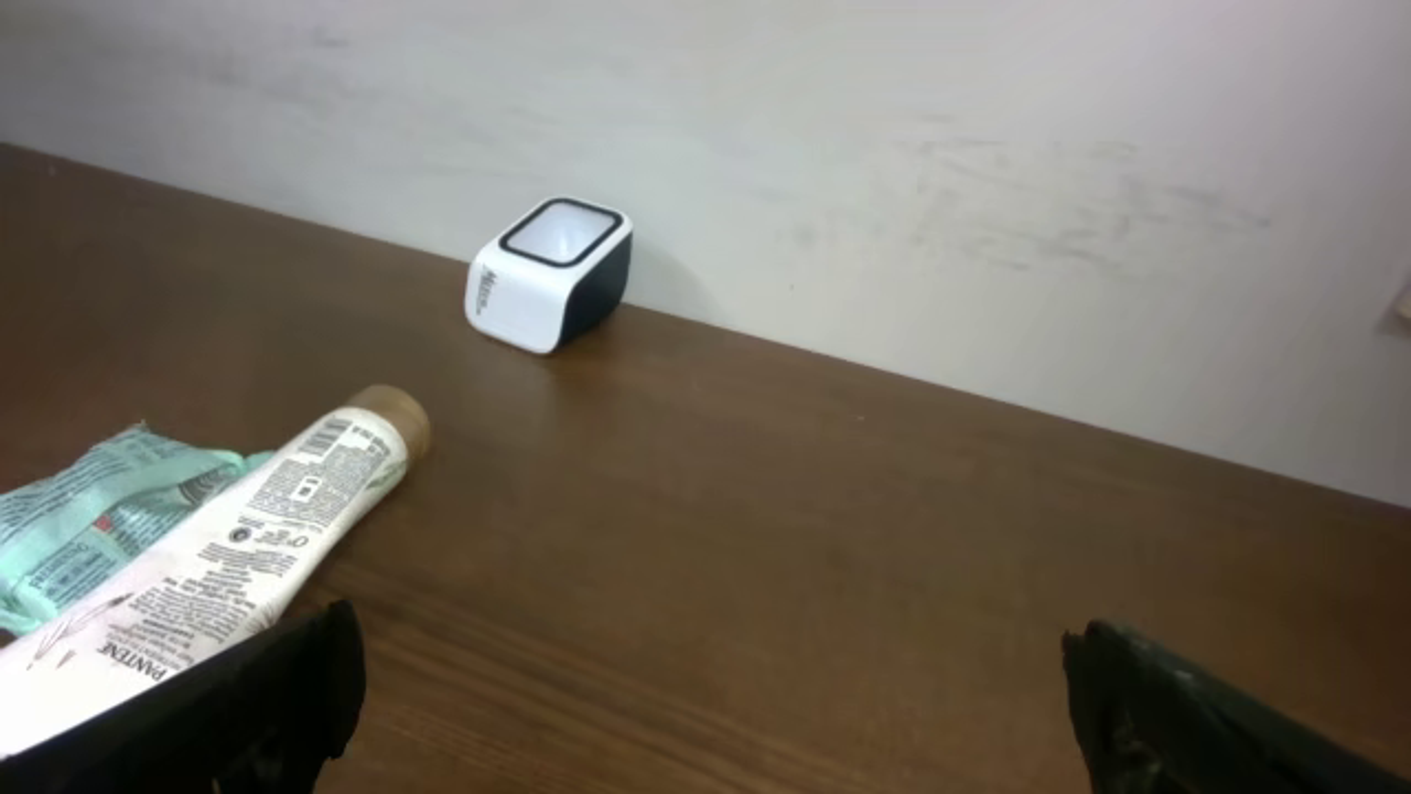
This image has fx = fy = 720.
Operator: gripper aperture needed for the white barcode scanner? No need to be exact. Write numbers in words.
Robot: Twelve centimetres
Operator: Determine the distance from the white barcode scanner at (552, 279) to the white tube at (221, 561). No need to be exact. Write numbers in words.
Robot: Thirty centimetres
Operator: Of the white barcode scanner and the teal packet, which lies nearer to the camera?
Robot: The teal packet
